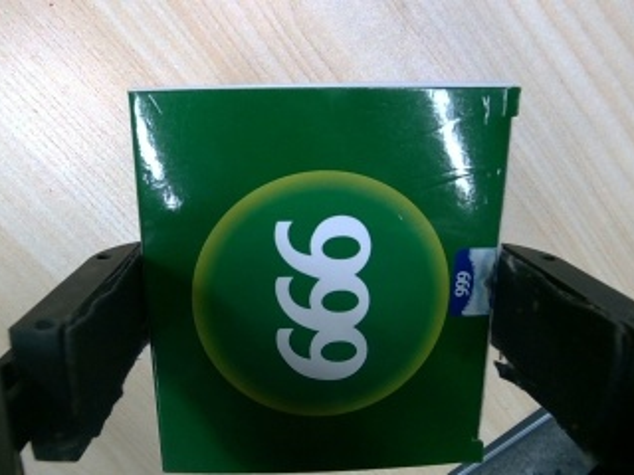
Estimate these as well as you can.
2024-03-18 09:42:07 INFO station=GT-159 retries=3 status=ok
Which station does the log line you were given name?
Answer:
The log line names station GT-159.
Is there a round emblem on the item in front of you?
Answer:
Yes, there is
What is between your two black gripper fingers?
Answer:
A green box
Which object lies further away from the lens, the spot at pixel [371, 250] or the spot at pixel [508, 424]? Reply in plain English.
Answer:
Comparing the spot at pixel [371, 250] with the spot at pixel [508, 424], the object at greater depth is the spot at pixel [508, 424].
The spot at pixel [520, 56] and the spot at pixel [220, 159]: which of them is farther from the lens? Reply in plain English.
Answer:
Given the spot at pixel [520, 56] and the spot at pixel [220, 159], the farther one from the lens is the spot at pixel [520, 56].
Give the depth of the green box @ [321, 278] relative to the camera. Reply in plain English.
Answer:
The green box @ [321, 278] sits 78 millimeters from the camera.
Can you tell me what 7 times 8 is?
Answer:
7 times 8 is 56.
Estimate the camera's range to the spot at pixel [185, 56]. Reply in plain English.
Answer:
The image puts the spot at pixel [185, 56] at a depth of 147 millimeters.
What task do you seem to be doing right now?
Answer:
Gripping a box
